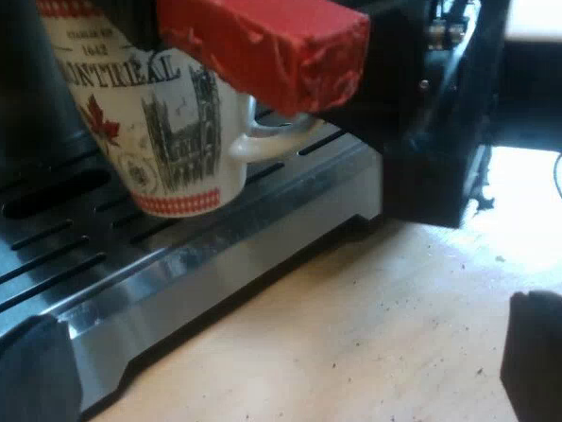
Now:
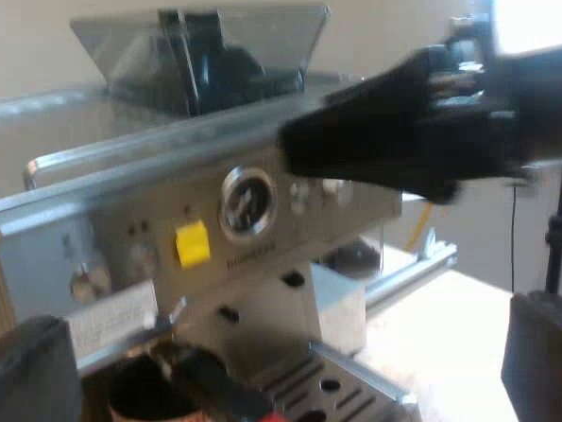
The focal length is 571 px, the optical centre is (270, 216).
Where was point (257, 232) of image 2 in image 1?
out of view
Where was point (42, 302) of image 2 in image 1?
out of view
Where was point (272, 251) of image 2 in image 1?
out of view
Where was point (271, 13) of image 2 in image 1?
out of view
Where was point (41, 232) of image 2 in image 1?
out of view
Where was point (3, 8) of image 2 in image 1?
out of view
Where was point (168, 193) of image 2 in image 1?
out of view
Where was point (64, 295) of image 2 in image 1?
out of view
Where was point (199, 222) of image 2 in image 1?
out of view
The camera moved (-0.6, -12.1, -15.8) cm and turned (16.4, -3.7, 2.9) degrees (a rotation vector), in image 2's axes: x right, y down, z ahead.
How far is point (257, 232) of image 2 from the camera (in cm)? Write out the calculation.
Same point in image 1: out of view, so can't triangulate
Depth by eye ≈ 35.6 cm
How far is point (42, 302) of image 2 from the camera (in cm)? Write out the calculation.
Same point in image 1: out of view, so can't triangulate
Depth by eye ≈ 27.4 cm
